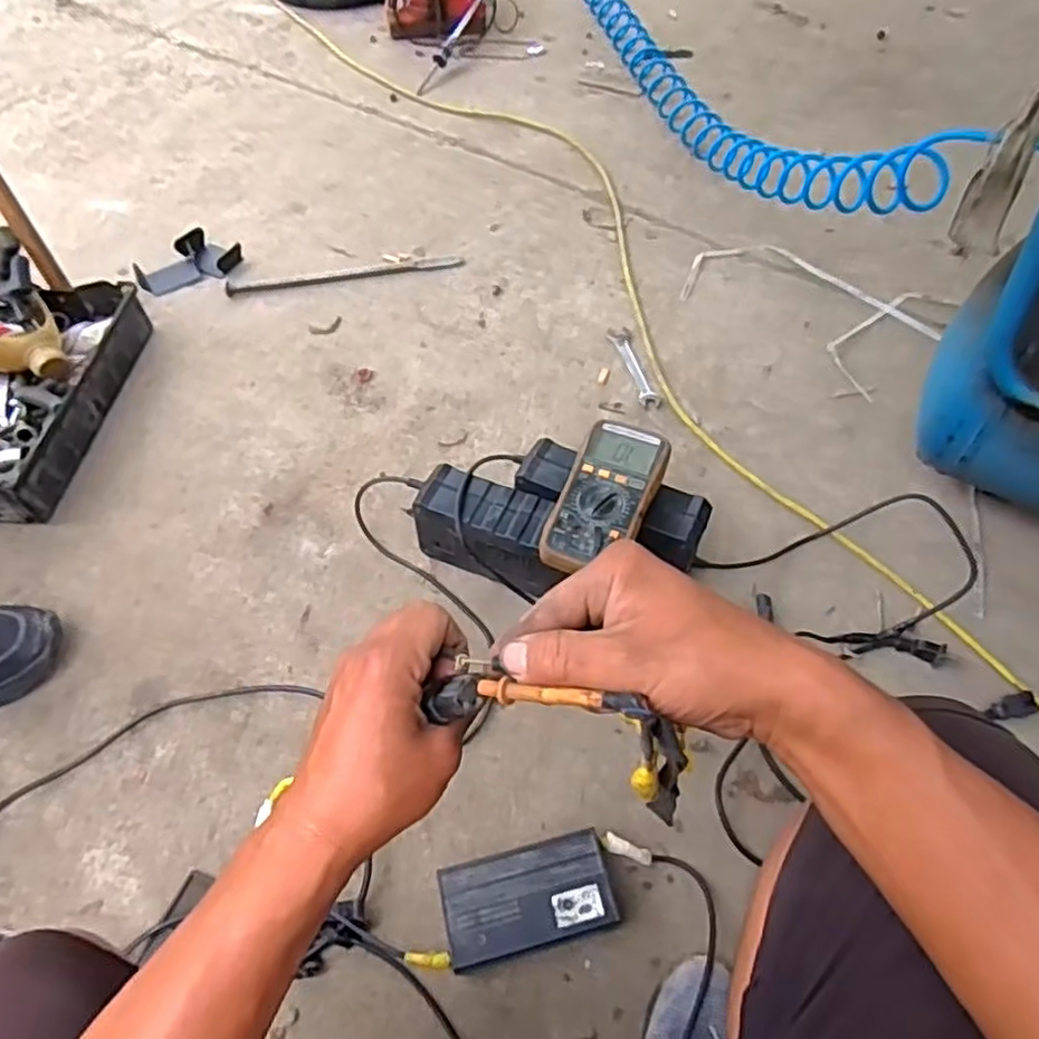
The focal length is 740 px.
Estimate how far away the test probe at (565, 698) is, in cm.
32.5
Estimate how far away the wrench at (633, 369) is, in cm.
101.8
